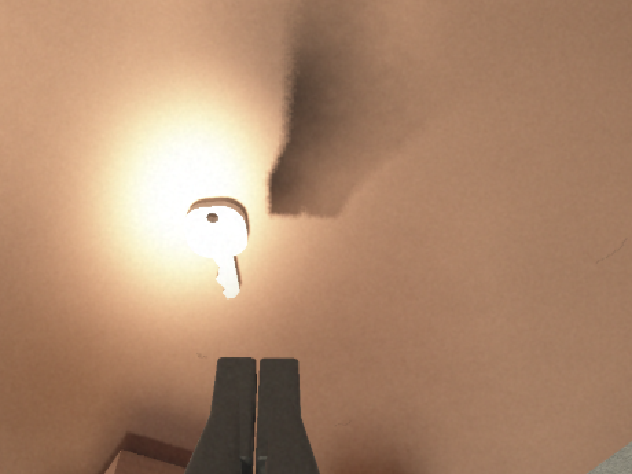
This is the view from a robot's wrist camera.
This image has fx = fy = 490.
Distance of the key at <219, 239> from the lens?
A: 15.8 cm B: 29.9 cm
Answer:
A: 15.8 cm
Is the camera more than 8.9 cm away from the spot at pixel <628, 370>?
A: No B: Yes
Answer:
B: Yes
Assess if the spot at pixel <7, 282> is at a larger distance from the camera than the spot at pixel <103, 143>.
A: Yes B: No
Answer:
A: Yes
Estimate, in the real 3D scene, the distance from the spot at pixel <103, 143> to the key at <219, 239>.
A: 9.6 cm B: 2.1 cm C: 20.7 cm D: 4.5 cm
Answer:
D: 4.5 cm
Depth reading at the spot at pixel <52, 39>?
A: 67.7 cm B: 12.2 cm C: 21.7 cm D: 38.3 cm
Answer:
B: 12.2 cm
From the viewpoint of this shot, is the spot at pixel <48, 122> under 8 cm away?
A: Yes B: No
Answer:
B: No
